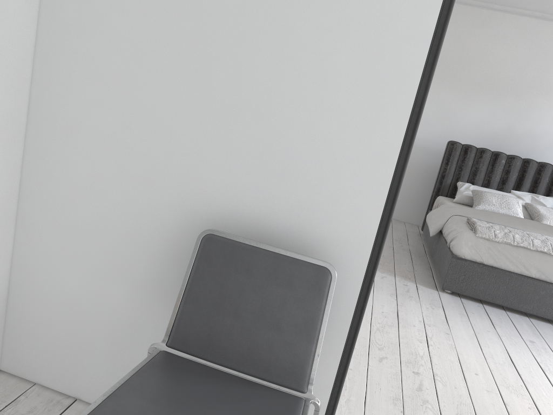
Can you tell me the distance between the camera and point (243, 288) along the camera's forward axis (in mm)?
1365

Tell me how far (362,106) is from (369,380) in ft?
4.91

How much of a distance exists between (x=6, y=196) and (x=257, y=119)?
0.89m

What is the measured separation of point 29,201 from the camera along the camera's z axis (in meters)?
1.65

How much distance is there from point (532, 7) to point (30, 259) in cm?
582

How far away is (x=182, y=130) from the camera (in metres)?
1.48

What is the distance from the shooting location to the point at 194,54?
1.43 m

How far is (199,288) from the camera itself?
1.39 meters

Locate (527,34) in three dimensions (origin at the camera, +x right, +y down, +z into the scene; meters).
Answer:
(2.95, -2.01, 5.62)

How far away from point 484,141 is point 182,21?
210 inches

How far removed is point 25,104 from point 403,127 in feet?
3.95

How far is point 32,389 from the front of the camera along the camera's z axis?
5.69 feet

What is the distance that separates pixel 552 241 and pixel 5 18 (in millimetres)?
3859

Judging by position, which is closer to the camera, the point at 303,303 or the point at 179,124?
the point at 303,303

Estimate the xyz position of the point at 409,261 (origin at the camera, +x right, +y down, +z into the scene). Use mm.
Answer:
(1243, 524, 4490)

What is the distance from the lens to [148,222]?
1.56 m

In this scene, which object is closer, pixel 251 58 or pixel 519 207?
pixel 251 58

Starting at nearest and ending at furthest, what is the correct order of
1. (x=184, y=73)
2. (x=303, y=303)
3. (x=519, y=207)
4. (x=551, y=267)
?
1. (x=303, y=303)
2. (x=184, y=73)
3. (x=551, y=267)
4. (x=519, y=207)

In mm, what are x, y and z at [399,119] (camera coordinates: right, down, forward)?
(342, -240, 1334)

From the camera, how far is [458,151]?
554 cm

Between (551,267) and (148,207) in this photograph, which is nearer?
(148,207)

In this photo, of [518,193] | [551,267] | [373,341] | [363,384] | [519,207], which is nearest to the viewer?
[363,384]

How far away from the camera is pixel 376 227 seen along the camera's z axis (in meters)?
1.40
